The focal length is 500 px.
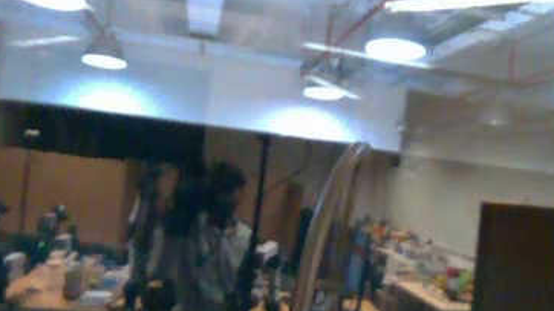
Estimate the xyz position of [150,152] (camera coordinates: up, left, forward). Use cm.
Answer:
(0.2, 15.0, 60.5)

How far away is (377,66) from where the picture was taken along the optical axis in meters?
0.637

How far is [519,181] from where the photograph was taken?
667mm

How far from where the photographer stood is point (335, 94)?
24.85 inches

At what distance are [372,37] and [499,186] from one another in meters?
0.265

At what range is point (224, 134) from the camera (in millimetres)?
615

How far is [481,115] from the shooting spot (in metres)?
0.657

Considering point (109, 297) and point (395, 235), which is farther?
point (395, 235)

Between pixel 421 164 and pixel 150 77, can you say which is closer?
pixel 150 77

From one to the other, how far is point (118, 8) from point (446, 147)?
438 millimetres

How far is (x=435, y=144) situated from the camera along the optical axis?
0.650 meters

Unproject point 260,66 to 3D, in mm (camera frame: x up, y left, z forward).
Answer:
(107, 19, 620)

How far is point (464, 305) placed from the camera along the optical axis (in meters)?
0.659

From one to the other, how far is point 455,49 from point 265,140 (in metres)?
0.274

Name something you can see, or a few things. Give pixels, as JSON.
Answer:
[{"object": "curved strand", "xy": [309, 267]}]

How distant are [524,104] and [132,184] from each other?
0.522 m

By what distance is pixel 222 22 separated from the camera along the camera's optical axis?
2.000 feet
